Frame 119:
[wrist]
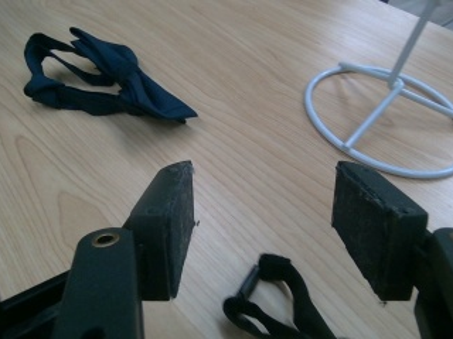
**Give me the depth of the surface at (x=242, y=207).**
Somewhere near 0.180 m.

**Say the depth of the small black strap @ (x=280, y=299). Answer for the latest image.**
Maybe 0.147 m.

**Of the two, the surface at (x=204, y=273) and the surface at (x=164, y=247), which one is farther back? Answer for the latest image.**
Probably the surface at (x=204, y=273).

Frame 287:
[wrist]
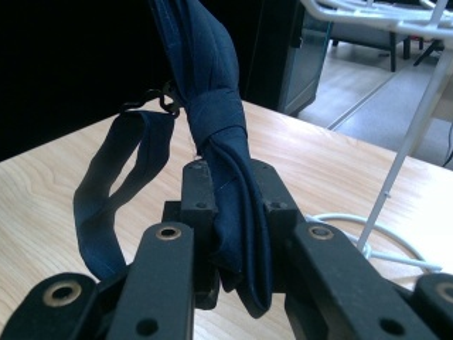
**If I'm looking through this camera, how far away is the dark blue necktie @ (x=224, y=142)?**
About 0.088 m from the camera.

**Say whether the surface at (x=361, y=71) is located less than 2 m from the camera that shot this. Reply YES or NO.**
NO

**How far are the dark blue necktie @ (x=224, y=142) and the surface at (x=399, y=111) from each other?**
2.400 m or so.

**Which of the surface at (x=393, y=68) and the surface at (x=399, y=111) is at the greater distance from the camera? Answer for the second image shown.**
The surface at (x=393, y=68) is further.

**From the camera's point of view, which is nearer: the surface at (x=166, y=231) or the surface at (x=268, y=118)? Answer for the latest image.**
The surface at (x=166, y=231) is nearer the lens.

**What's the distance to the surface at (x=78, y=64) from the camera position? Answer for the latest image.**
I'd say 0.931 m.

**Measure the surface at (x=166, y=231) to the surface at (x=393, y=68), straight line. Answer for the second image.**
roughly 3.261 m

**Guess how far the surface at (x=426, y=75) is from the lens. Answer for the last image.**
About 2.790 m.

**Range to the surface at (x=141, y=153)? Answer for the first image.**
0.202 m from the camera.

